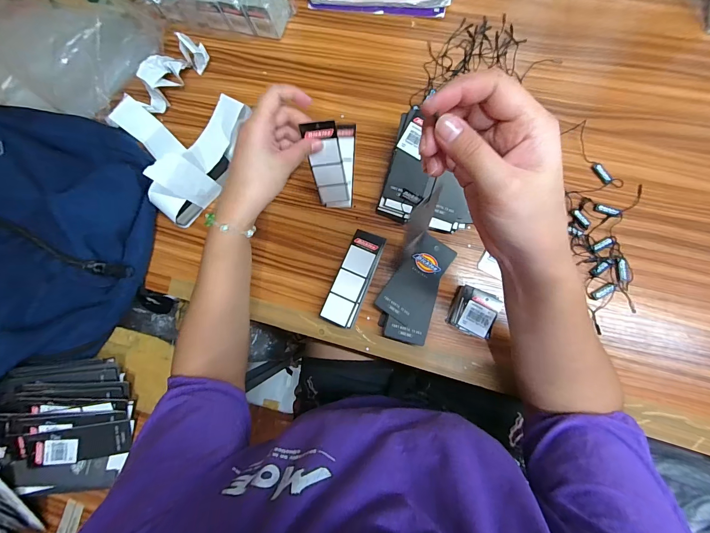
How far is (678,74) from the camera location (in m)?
0.414

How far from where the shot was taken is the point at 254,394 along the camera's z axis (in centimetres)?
124.4

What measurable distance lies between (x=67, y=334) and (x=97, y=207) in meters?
0.164

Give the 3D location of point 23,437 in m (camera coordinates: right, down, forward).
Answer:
(-0.398, 0.205, 0.385)

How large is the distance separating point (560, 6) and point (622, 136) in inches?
7.84

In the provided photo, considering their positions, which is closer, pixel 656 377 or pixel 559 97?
pixel 656 377

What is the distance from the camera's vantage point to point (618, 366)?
1.229 ft

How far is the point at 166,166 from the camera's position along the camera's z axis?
37.4cm

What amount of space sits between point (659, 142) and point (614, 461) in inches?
15.43

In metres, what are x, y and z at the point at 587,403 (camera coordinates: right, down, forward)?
(0.199, 0.117, 0.274)

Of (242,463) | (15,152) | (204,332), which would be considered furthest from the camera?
(15,152)

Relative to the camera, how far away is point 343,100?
1.518ft

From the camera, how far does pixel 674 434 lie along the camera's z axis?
358 millimetres

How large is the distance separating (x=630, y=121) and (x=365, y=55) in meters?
0.361

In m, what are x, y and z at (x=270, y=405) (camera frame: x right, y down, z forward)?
(-0.332, 0.544, 1.257)

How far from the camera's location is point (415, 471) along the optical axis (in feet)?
0.865

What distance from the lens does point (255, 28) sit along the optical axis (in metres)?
0.470

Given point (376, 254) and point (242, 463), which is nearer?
point (242, 463)

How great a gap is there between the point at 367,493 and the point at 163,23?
26.49 inches

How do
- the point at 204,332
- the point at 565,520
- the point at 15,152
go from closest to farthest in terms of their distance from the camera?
the point at 565,520 < the point at 204,332 < the point at 15,152

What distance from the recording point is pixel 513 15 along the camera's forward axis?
1.443ft

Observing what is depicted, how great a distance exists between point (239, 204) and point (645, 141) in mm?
498
